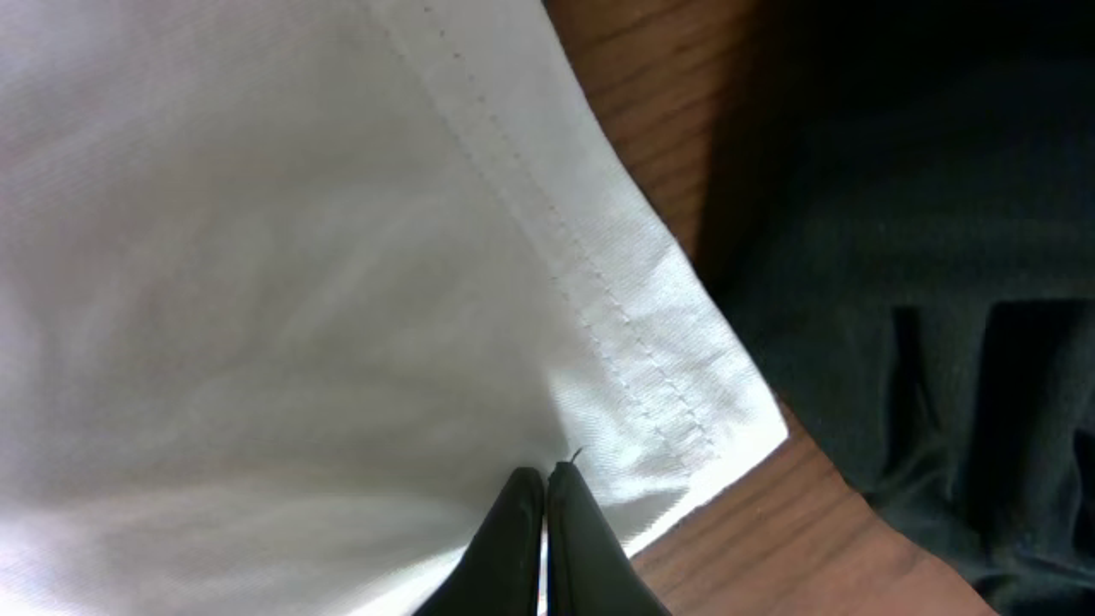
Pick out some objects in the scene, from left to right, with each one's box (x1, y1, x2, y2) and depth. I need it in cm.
1. white cloth: [0, 0, 785, 616], 7.9 cm
2. black cloth: [712, 2, 1095, 616], 8.0 cm

